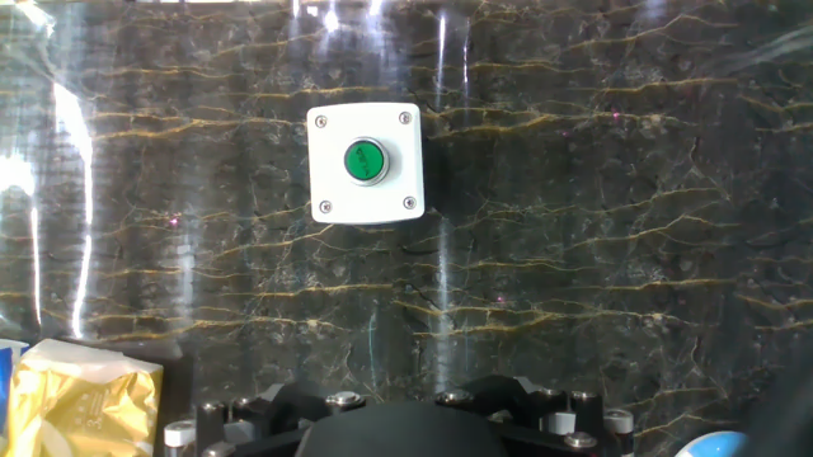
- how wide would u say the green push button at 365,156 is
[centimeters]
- 2.5 centimeters wide.
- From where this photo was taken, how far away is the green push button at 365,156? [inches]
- Looks like 13.2 inches.
